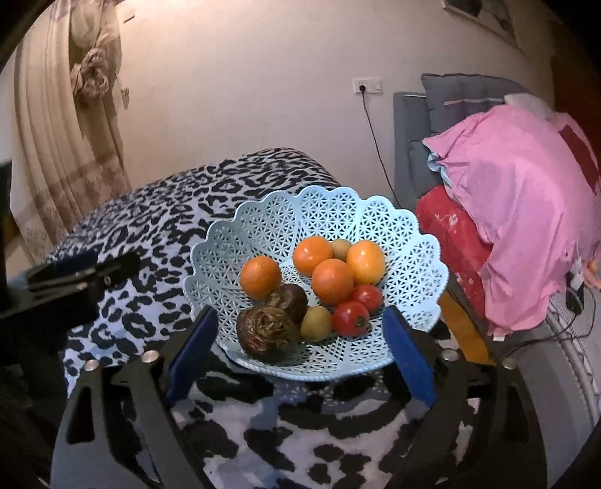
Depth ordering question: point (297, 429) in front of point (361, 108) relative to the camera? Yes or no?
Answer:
yes
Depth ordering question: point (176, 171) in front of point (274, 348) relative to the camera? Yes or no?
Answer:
no
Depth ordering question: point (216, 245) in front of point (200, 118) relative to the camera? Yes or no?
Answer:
yes
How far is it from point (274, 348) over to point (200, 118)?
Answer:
1.311 m
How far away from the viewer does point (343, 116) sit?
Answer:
1.148 m
